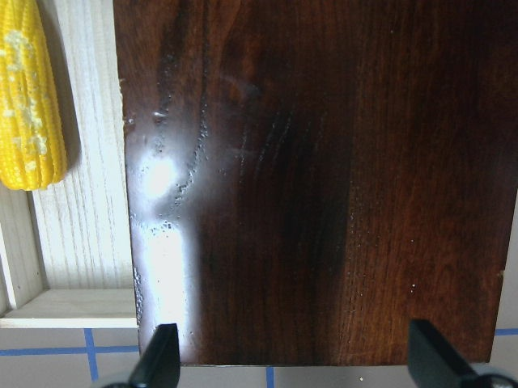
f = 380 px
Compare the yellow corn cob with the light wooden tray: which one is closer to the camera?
the yellow corn cob

